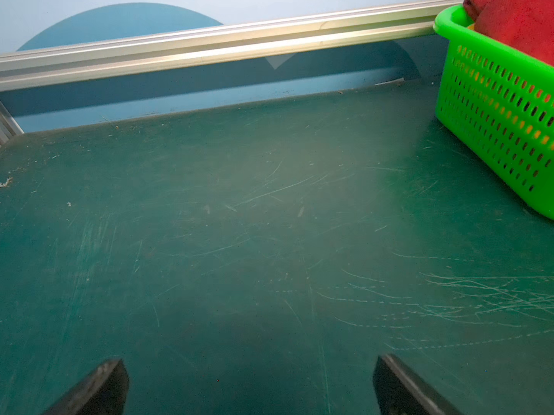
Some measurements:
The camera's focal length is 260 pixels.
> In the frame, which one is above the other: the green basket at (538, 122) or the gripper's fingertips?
The green basket at (538, 122).
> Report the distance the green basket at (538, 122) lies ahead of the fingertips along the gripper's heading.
About 12.7 cm.
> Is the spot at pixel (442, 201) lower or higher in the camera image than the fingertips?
Higher.
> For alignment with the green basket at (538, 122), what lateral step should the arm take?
Right: 20.6 cm.
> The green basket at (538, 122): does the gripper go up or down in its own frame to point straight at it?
Up.
